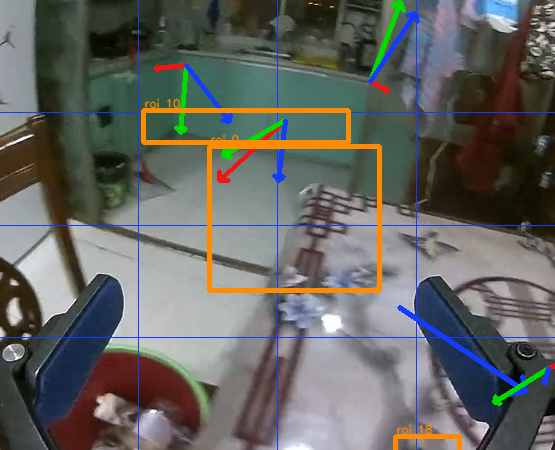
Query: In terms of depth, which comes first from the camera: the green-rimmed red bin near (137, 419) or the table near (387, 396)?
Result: I'd say the table.
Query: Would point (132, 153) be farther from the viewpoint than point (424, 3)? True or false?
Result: True.
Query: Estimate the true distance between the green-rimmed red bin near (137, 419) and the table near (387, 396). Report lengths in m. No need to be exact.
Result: 0.38 m
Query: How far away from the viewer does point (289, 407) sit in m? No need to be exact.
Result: Somewhere near 0.35 m.
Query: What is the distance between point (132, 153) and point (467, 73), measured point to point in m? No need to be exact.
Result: Around 1.91 m, point to point.
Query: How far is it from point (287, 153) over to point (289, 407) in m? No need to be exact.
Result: My estimate is 2.51 m.
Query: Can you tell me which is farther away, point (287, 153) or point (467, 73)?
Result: My answer is point (287, 153).
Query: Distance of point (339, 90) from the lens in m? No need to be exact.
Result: I'd estimate 2.38 m.
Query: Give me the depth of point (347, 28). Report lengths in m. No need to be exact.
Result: Point (347, 28) sits about 2.57 m away.
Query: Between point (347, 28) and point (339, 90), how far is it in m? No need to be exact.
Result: It's about 0.72 m.
